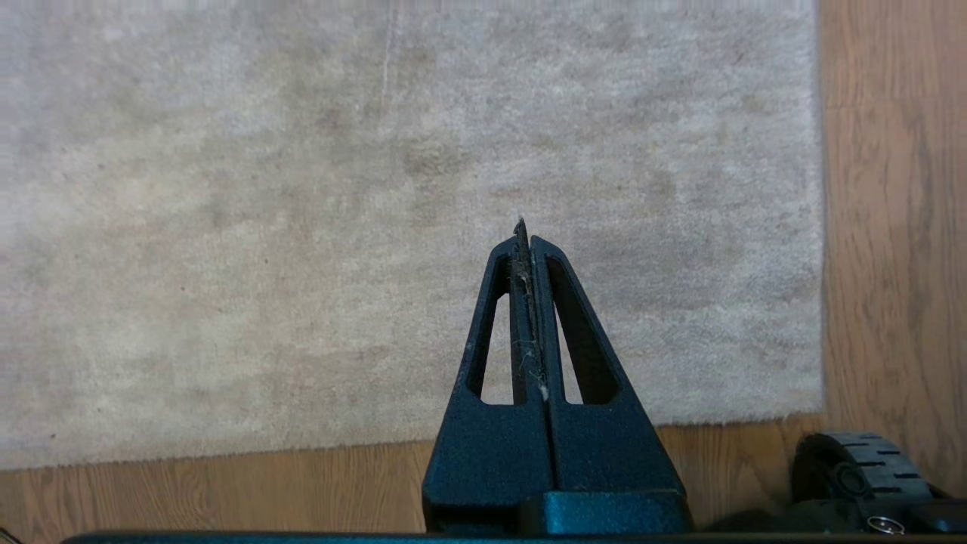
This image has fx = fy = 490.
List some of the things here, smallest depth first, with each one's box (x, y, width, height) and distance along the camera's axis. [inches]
black rubber wheel: [791, 433, 140, 69], 19.3 in
beige rug: [0, 0, 823, 468], 23.0 in

